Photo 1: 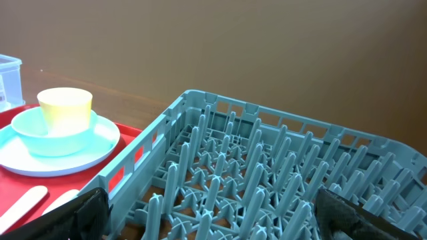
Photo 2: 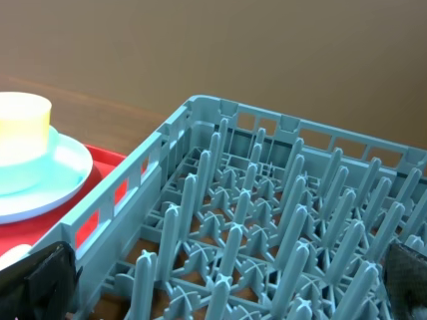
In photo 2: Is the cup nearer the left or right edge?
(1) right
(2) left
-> 2
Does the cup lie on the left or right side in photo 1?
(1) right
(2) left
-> 2
